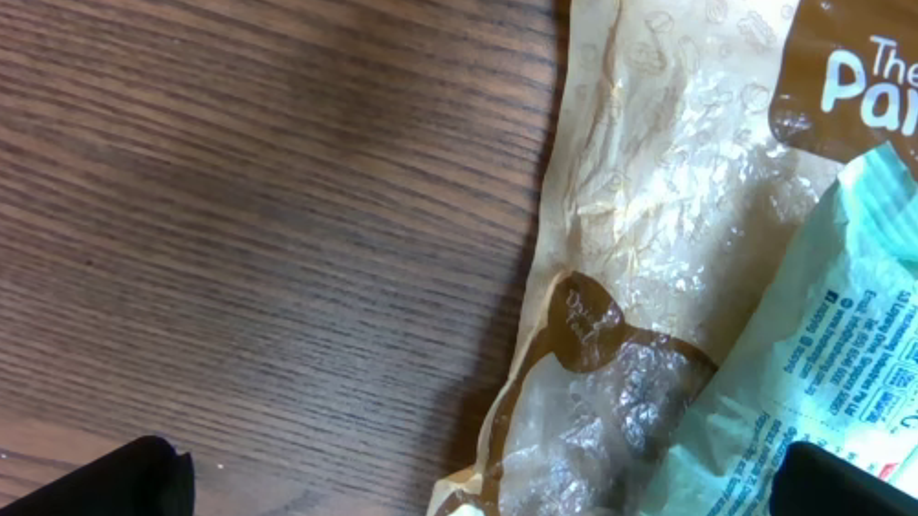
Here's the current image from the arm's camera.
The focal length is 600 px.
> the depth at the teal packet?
About 9.4 centimeters
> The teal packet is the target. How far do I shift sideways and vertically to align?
Right by 6.7 centimeters; up by 1.6 centimeters
